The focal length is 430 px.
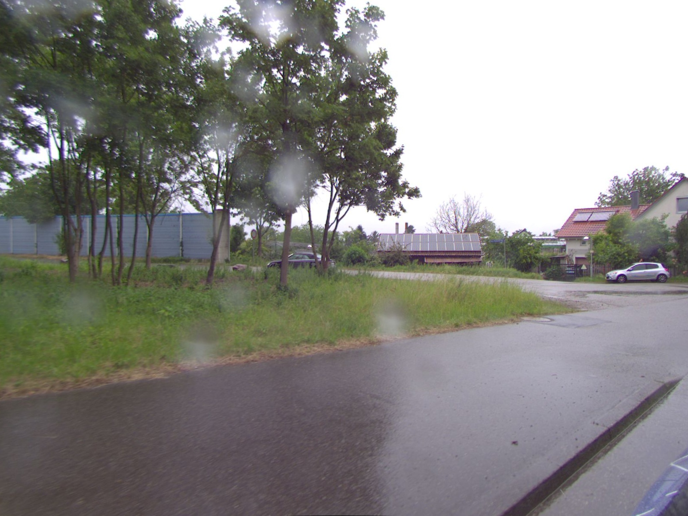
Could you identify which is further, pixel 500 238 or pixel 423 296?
pixel 500 238

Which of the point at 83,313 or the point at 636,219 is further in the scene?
the point at 636,219

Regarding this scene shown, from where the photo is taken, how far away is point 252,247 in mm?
45773

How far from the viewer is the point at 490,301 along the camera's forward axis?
11.3 m

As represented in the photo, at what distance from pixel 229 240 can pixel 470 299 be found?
38926 mm

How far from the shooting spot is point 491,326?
8.36 meters

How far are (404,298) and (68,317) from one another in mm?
6503

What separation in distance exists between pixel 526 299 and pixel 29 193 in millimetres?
52017

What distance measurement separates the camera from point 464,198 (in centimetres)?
4509

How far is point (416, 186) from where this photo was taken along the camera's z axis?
20459 millimetres

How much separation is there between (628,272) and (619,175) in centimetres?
5656

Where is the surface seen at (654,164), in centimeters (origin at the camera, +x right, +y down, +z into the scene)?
(5403, -1568, 7438)

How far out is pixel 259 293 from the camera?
11.7 metres

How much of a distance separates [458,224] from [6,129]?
4349cm

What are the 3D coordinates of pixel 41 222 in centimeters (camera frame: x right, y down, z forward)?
(-3188, -358, 4471)

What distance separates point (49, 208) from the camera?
45.2 metres

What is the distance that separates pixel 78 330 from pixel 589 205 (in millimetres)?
51817

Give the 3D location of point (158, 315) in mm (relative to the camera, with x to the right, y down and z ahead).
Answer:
(-3251, 977, 7457)

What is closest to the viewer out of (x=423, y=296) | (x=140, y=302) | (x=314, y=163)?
(x=140, y=302)

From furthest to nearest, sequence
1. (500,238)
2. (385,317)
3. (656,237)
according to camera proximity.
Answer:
(656,237) → (500,238) → (385,317)

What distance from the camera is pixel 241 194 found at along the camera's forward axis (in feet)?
116

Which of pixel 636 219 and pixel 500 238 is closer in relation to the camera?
pixel 500 238

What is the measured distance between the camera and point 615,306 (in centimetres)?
1264
